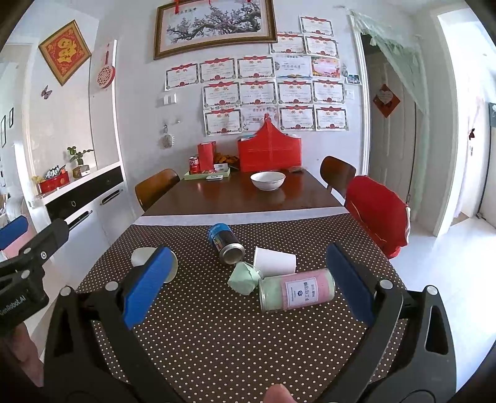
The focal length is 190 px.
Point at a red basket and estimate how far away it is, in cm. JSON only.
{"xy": [269, 151], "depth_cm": 122.1}
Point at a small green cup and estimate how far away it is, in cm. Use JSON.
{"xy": [244, 278], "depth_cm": 34.4}
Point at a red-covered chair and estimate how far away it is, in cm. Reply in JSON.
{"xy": [377, 214], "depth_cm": 61.3}
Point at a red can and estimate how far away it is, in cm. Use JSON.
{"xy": [194, 165], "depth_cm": 127.9}
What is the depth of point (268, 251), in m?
0.392
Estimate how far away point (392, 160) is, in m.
1.894
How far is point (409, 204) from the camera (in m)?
1.730
